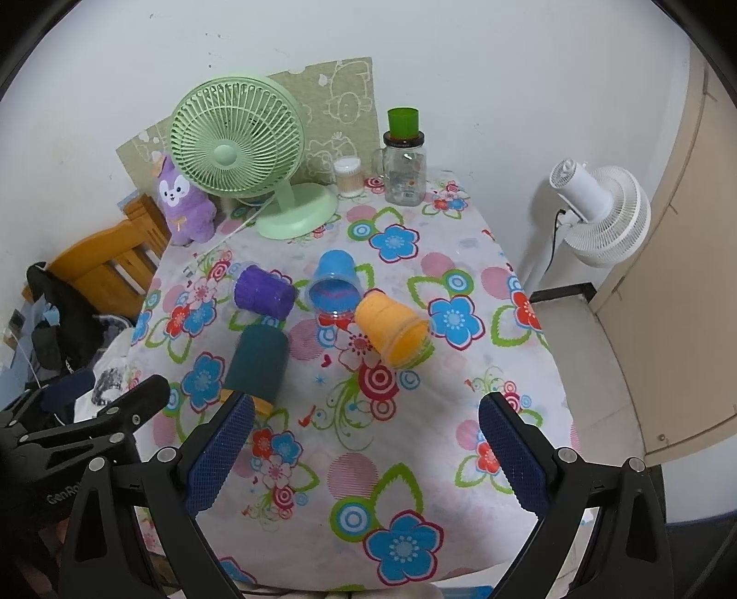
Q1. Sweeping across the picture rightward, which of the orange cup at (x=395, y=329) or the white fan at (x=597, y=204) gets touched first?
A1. the orange cup

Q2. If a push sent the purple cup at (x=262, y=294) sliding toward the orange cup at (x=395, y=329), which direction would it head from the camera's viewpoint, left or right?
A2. right

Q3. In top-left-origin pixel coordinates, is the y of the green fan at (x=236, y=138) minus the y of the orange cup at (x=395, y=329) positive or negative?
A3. negative

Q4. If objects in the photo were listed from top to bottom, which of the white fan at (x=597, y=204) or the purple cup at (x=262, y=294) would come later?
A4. the purple cup

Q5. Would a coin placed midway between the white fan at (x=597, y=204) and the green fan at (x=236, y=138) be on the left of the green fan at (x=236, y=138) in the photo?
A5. no

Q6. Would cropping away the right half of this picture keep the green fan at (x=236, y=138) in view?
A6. yes

